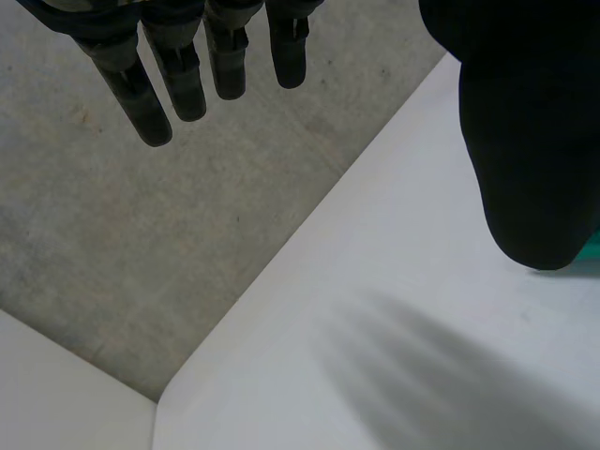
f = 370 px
- How far apart are the surface at x=89, y=366 and the surface at x=55, y=288 in real space, point to point?
- 0.15 m.
- Kindly provide the distance between the surface at x=342, y=141 and the surface at x=420, y=429.
- 0.59 m.
- what is distance of the surface at x=89, y=366 to the camera
- 0.63 m.
- How far are the surface at x=94, y=375 and the surface at x=319, y=361 from each other?
- 0.46 m.
- I'd like to know which is nearer the camera: the surface at x=319, y=361 or the surface at x=94, y=375.
- The surface at x=319, y=361.
